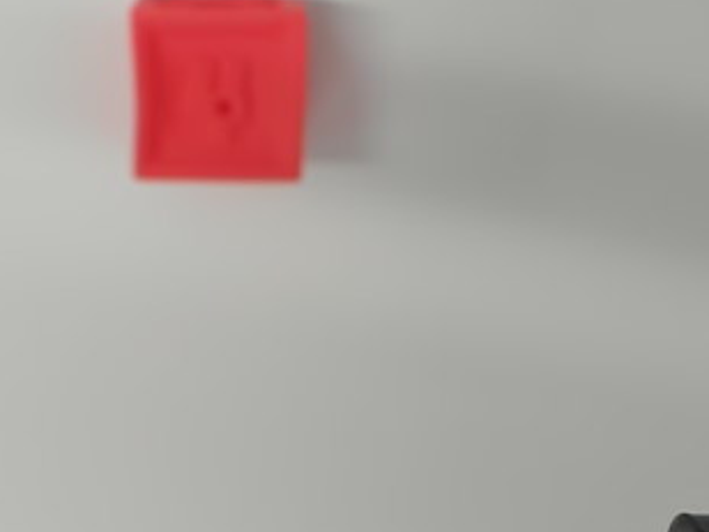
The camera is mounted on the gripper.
Distance of point (x=33, y=164) relative to point (x=555, y=56)? [mm] Tell me briefly.
Estimated: 188mm.
Tell me if point (x=555, y=56) is beyond 200mm from the camera. Return a boolean.
true
How far away does point (x=466, y=77) sit from the point where this was shot? [mm] Tell me briefly.
Point (x=466, y=77) sits about 414mm away.
Do you think point (x=33, y=164) or point (x=650, y=514) is closer to the camera? Tell me briefly.
Should be point (x=33, y=164).
Please report the distance between the lens and point (x=14, y=107). [mm] Tell me briefly.
That's 400mm.
